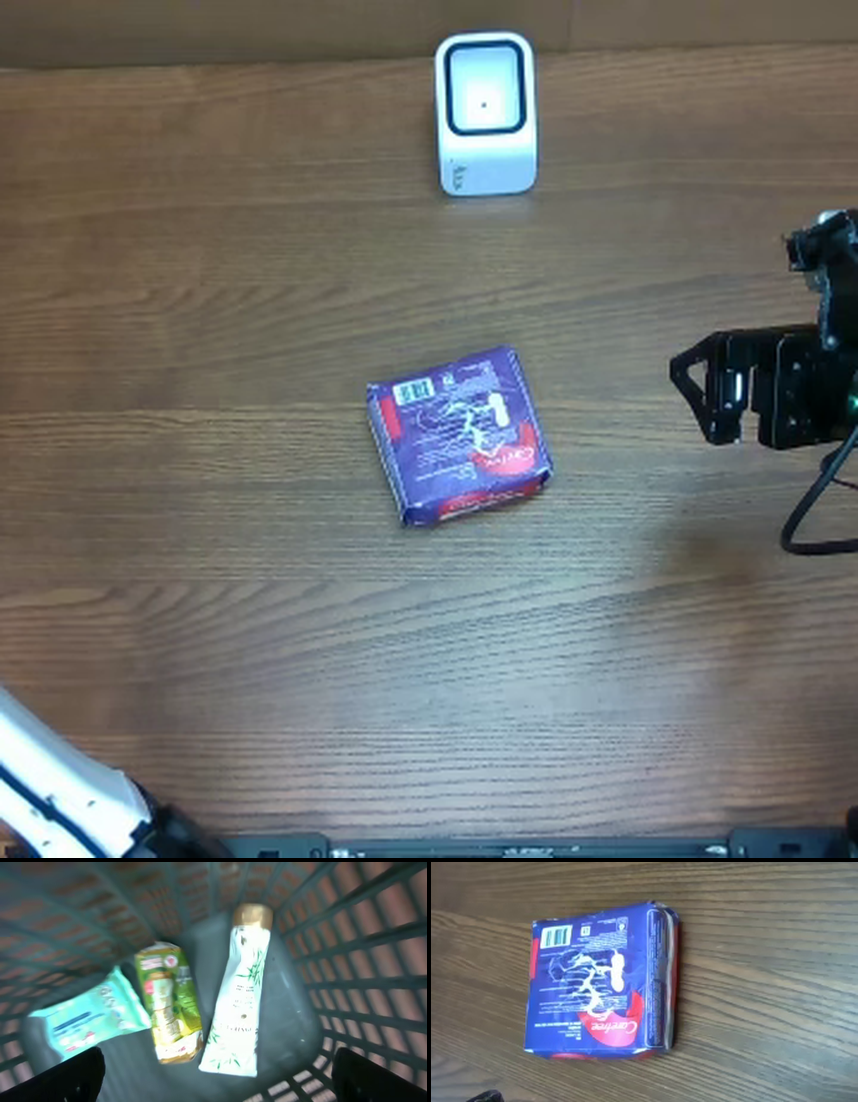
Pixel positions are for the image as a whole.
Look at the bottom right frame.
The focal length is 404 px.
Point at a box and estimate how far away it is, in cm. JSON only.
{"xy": [601, 980], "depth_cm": 31.9}
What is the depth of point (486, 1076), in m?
0.421
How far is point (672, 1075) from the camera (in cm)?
34.6
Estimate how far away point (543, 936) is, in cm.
35.4
